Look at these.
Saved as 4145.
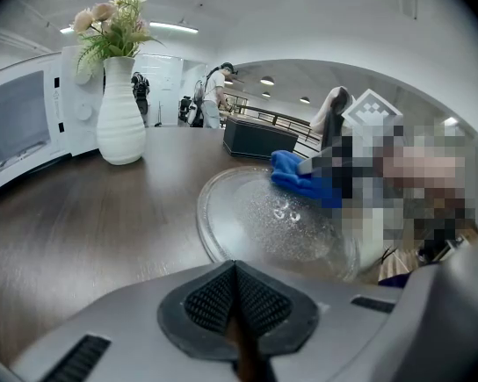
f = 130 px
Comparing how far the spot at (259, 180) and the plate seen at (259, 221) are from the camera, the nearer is the plate seen at (259, 221).
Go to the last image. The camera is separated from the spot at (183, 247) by 12.2cm.
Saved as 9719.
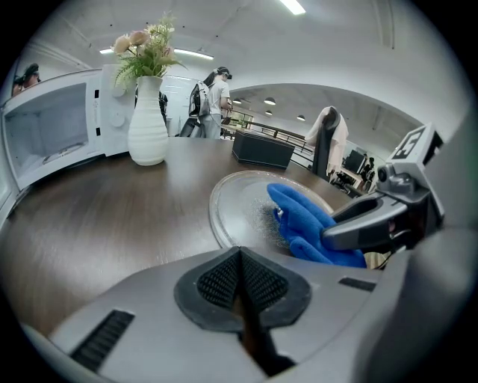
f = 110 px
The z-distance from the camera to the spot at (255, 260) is 8.0cm.
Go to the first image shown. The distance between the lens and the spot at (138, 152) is 22.9cm.
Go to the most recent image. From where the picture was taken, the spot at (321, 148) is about 51.6cm away.
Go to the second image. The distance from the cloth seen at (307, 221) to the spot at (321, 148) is 61.3cm.
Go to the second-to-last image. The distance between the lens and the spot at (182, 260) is 11.0cm.
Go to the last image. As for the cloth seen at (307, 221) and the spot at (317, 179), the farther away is the spot at (317, 179).
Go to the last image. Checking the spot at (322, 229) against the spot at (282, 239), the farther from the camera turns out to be the spot at (282, 239).
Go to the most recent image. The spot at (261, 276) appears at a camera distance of 6.9cm.
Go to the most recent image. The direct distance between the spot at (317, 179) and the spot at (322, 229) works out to 43.6cm.
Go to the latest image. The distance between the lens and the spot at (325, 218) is 12.3cm.
